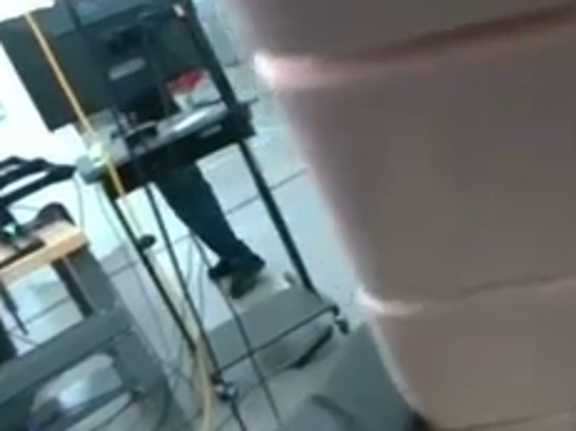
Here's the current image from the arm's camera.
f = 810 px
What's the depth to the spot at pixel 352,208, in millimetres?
60
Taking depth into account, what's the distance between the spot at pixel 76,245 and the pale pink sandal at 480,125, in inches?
108.6
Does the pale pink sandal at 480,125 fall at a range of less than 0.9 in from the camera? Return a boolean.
False
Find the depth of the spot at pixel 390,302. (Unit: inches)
2.6
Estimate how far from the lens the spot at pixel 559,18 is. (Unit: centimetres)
4.8
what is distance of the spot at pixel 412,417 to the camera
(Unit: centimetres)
7.4
